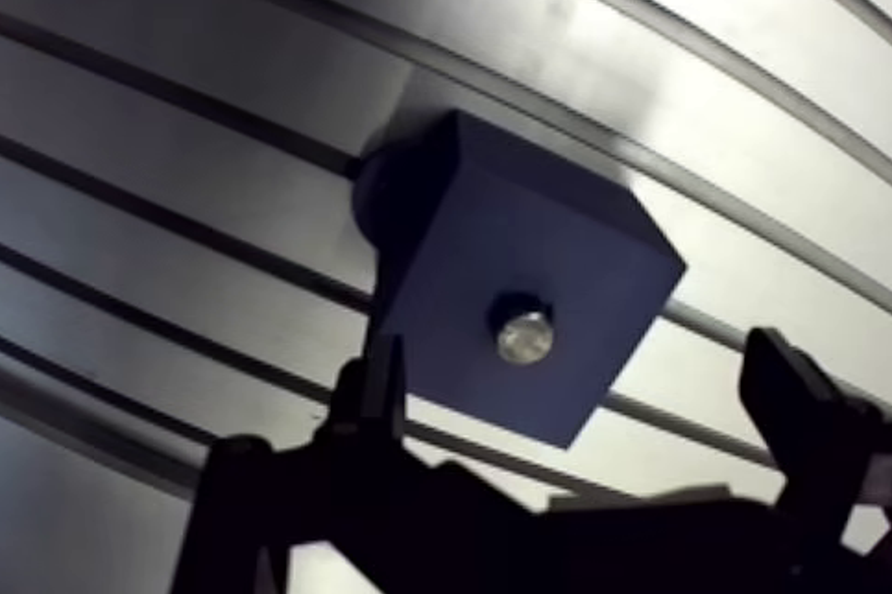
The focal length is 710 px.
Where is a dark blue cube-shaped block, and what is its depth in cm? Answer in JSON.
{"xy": [497, 224], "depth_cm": 19.5}
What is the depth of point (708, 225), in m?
0.271
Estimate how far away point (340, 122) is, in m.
0.252
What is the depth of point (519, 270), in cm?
20.0
